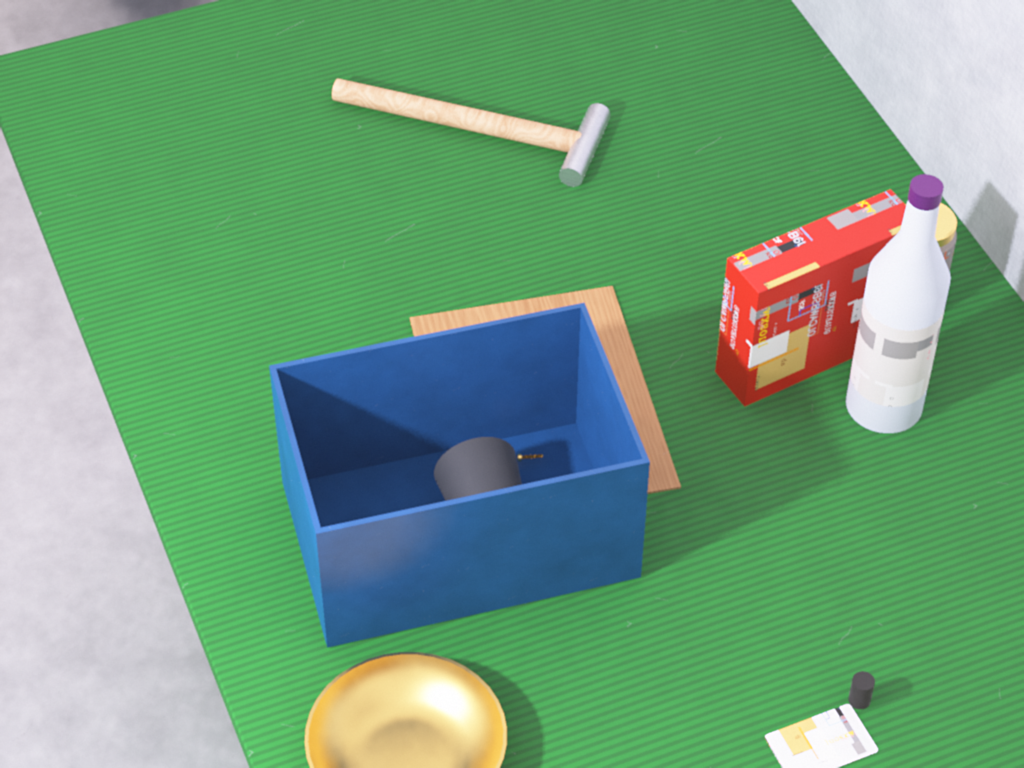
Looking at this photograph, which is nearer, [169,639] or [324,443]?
[324,443]

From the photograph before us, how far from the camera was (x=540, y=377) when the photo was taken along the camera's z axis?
2.173 m

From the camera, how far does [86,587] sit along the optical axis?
114.51 inches

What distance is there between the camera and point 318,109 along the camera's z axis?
2552mm

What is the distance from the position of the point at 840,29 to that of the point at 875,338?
1.840ft

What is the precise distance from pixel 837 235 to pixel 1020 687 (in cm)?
46.5

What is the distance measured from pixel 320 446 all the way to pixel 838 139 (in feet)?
2.411

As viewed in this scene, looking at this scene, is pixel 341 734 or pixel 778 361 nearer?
pixel 341 734

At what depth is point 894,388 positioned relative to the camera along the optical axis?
219.0 cm

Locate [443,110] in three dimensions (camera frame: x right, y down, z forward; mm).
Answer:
(-76, -304, 2516)

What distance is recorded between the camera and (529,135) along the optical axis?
2.497 metres

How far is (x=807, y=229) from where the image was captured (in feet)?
7.199

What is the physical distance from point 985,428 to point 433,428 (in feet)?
1.799

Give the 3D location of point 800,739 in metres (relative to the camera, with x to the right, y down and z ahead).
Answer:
(0.255, 0.315, 2.005)

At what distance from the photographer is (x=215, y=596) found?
2.106 meters

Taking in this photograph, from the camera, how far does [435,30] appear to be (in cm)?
264.3

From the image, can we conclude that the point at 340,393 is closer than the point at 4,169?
Yes
